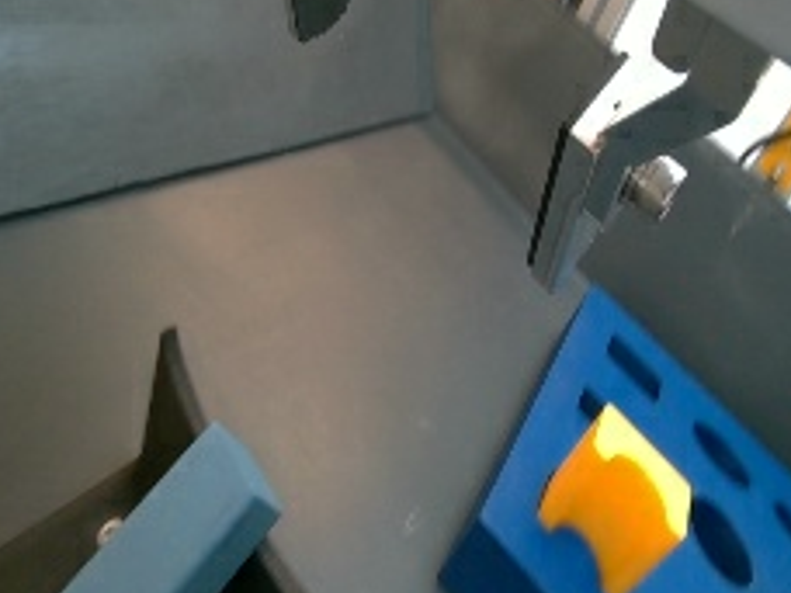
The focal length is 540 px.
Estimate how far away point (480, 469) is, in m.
0.347
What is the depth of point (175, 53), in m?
0.388
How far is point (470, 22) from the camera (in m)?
0.598
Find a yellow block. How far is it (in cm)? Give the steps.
Pixel: (619, 490)
Edge pixels: (580, 535), (661, 455)
Size in the image = √((661 − 580)² + (535 − 455)²) = 114 px
Real size ≈ 5.3 cm
Depth = focal length × real size ÷ size in the image = 540 × 5.3 ÷ 114 = 25.1 cm
